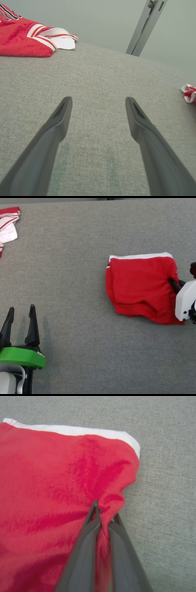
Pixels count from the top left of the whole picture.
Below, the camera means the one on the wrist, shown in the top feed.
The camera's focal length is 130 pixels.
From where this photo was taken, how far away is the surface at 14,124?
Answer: 5.5 in
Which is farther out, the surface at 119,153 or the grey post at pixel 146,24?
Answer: the grey post at pixel 146,24
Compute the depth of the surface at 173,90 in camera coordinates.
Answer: 10.4 in
